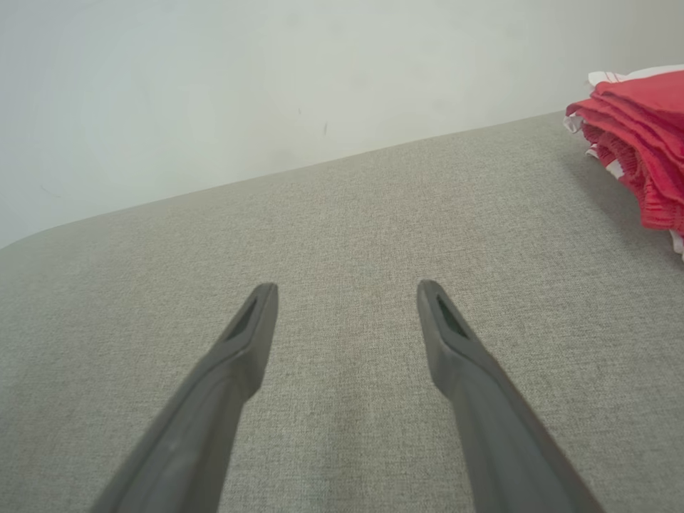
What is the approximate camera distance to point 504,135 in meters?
0.370

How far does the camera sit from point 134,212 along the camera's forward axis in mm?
473

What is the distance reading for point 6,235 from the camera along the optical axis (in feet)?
2.591

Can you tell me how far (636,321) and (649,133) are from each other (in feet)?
0.333

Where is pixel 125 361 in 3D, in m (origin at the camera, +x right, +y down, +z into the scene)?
(-0.142, 0.069, 0.231)

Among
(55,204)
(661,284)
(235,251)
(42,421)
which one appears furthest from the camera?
(55,204)

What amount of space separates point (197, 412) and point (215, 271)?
229 millimetres

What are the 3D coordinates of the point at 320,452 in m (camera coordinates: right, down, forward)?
(-0.010, 0.090, 0.155)

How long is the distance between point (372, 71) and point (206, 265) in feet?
1.374

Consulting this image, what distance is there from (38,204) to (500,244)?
89.7cm

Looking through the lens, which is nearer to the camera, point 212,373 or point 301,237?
point 212,373

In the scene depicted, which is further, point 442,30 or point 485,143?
point 442,30

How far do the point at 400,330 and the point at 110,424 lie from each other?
176 mm

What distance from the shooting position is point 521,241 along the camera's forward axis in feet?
0.712

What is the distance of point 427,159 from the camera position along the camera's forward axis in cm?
36.1

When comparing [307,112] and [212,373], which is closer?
[212,373]

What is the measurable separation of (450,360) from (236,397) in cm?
5.0

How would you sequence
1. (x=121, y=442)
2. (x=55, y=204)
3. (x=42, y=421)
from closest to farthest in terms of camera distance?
(x=121, y=442), (x=42, y=421), (x=55, y=204)

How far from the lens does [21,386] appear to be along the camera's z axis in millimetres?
242

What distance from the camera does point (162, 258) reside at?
1.069 feet

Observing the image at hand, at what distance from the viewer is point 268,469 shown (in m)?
0.155

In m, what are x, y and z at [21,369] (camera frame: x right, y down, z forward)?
(-0.235, 0.083, 0.255)

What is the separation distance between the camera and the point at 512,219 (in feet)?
0.776
